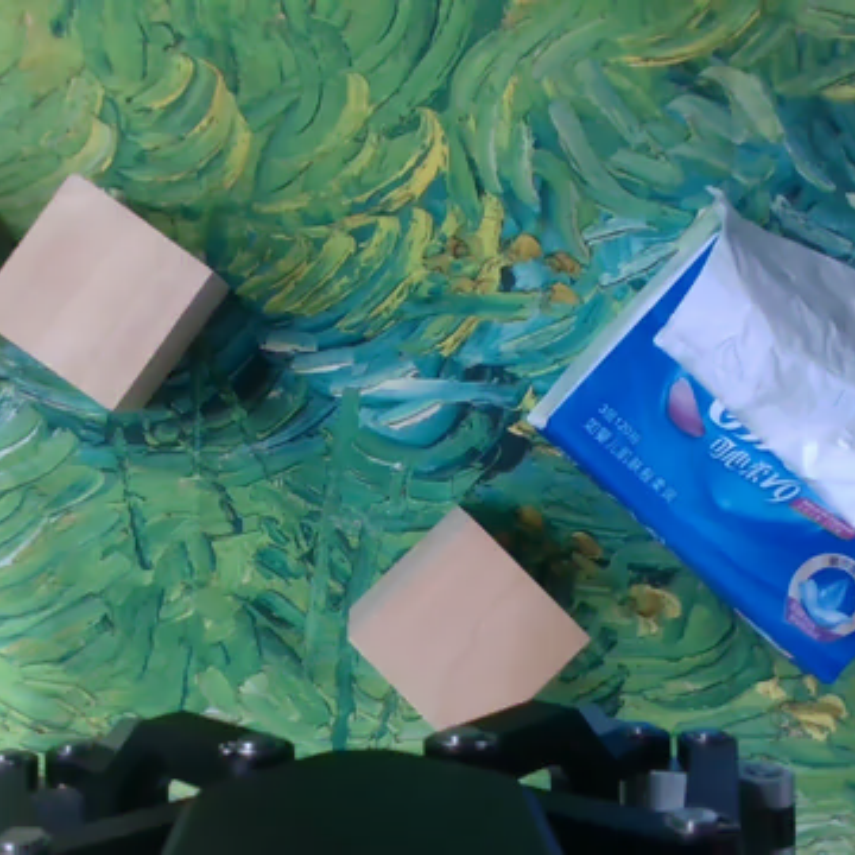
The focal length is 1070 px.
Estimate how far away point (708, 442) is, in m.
0.38
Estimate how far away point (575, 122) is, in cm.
42.7
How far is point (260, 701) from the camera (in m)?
0.42
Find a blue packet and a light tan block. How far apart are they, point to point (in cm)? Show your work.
Blue packet: pixel (651, 438), depth ≈ 38.3 cm
Light tan block: pixel (461, 630), depth ≈ 36.9 cm
Difference in the image plane ≈ 9.5 cm
Depth difference = 38.3 - 36.9 = 1.4 cm
Distance = sqrt(difference in the image plane^2 + depth difference^2) = sqrt(9.5^2 + 1.4^2) = 9.6 cm
